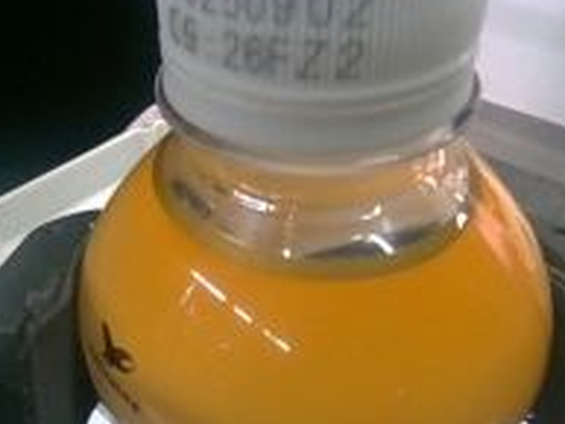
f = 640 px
Which sits further from the lens, pixel (545, 21) or pixel (300, 416)? Reply in plain English.
It would be pixel (545, 21).
Which sits further from the lens, pixel (288, 381) or pixel (534, 13)? Reply in plain English.
It would be pixel (534, 13).
Which sits further from the lens, the bottle at (314, 308) or pixel (493, 54)? Reply in plain English.
It would be pixel (493, 54).
Which sits further from the lens, pixel (510, 42) or pixel (364, 311)? Reply in plain English.
It would be pixel (510, 42).
how far apart pixel (534, 13) and pixel (493, 54)
Reply in plain English.
Estimated: 15.4 centimeters.
